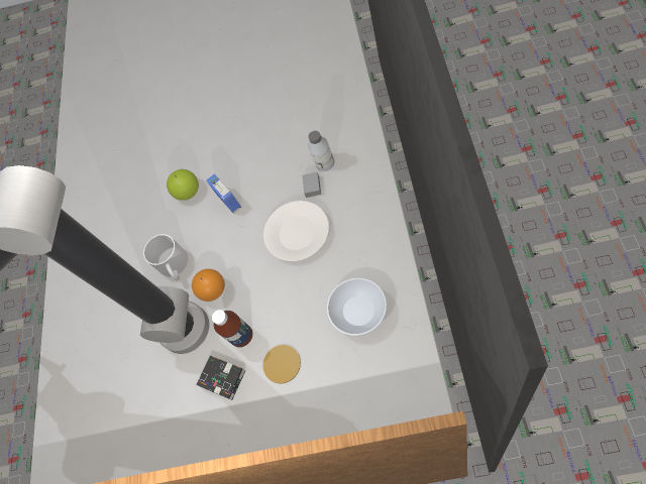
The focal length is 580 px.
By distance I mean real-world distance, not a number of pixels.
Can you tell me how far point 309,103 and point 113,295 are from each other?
0.794 m

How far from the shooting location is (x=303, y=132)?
5.150ft

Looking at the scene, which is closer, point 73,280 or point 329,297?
point 329,297

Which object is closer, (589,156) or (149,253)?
(149,253)

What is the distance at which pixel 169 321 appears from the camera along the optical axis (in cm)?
124.9

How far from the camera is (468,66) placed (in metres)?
2.593

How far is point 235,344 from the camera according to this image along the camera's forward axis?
1319mm

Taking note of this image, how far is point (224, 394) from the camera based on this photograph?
127.2cm

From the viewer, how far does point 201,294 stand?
1358 mm

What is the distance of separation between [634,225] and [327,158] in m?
1.312

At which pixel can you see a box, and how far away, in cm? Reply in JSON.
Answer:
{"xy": [221, 377], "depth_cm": 129.1}

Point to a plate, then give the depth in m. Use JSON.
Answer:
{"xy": [296, 231], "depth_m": 1.437}

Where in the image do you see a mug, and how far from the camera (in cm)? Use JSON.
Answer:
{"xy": [162, 251], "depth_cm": 149.1}

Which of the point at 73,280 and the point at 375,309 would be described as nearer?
the point at 375,309

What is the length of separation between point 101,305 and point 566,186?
1730mm

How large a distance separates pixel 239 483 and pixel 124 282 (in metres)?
0.449

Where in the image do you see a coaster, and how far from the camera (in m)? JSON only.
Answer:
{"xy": [282, 364], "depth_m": 1.298}

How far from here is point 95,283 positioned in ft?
3.397

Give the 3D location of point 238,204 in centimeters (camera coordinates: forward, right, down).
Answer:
(149.0, -21.6, -9.7)

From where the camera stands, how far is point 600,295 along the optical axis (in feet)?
6.687

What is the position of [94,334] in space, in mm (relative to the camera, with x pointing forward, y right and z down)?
(1443, -568, 229)
